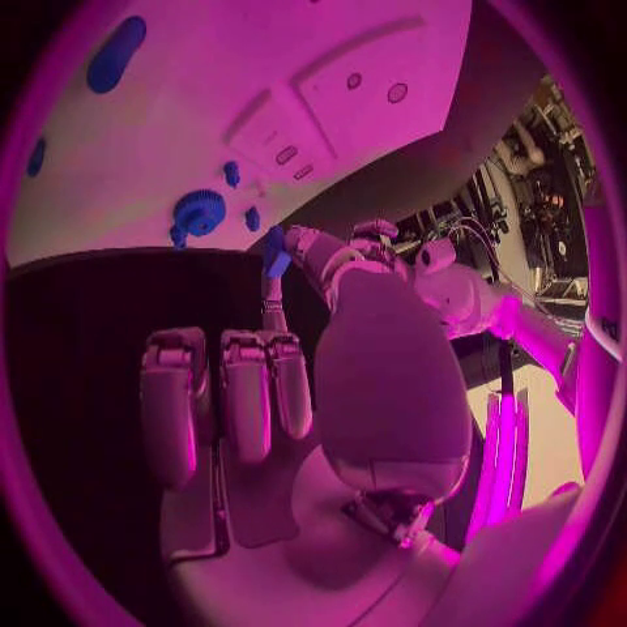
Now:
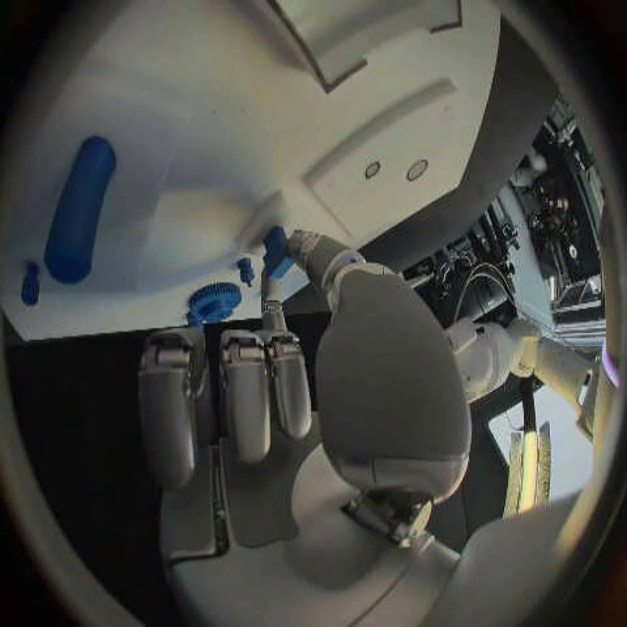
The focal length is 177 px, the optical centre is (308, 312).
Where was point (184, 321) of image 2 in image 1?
[168, 239]
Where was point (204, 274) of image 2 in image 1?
[190, 177]
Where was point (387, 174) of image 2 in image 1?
[368, 89]
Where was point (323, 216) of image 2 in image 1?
[308, 124]
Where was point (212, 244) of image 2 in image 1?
[201, 140]
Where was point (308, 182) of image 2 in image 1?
[295, 83]
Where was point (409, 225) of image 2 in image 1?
[394, 162]
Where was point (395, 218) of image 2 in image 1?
[379, 148]
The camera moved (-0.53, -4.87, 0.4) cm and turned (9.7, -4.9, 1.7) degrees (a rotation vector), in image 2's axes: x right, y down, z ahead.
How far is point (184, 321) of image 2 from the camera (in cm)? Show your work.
Match in image 1: (168, 239)
Lens distortion: too large to triangulate
Depth by eye ≈ 21.1 cm
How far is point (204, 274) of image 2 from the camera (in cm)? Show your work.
Match in image 1: (190, 177)
Lens distortion: too large to triangulate
Depth by eye ≈ 15.0 cm
